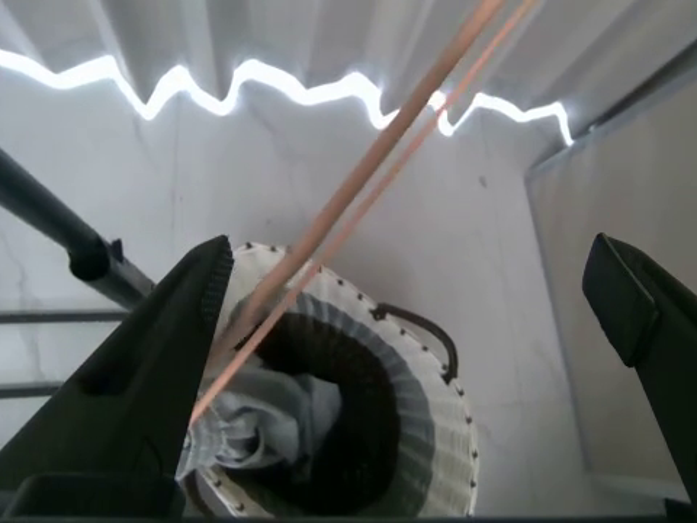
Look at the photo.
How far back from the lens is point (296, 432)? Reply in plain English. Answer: The distance between the camera and point (296, 432) comes out to 81.0 centimeters.
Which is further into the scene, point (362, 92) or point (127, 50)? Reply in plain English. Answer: Of point (362, 92) and point (127, 50), the one sitting further away is point (362, 92).
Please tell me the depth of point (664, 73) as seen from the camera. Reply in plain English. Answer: In this image, the depth of point (664, 73) is roughly 102.5 centimeters.
